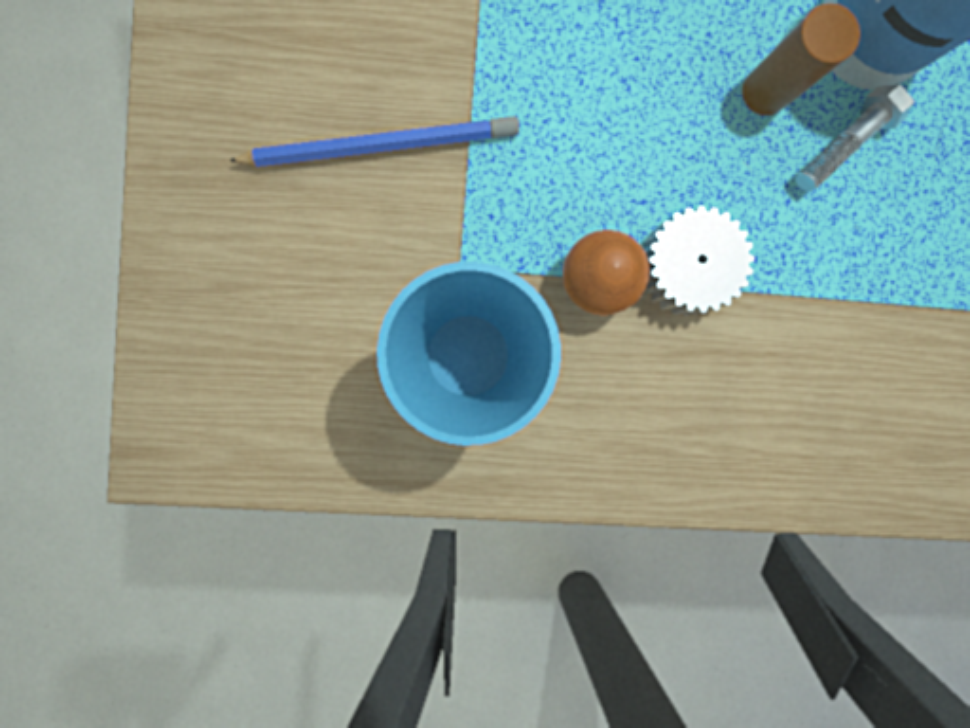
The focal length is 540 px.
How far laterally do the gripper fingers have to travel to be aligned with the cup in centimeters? Left 3.6cm.
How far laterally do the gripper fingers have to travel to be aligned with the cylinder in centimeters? Right 10.9cm.
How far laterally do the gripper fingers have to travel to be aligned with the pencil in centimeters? Left 7.8cm.
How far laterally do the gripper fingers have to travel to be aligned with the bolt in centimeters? Right 16.4cm.
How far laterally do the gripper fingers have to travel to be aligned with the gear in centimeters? Right 7.3cm.
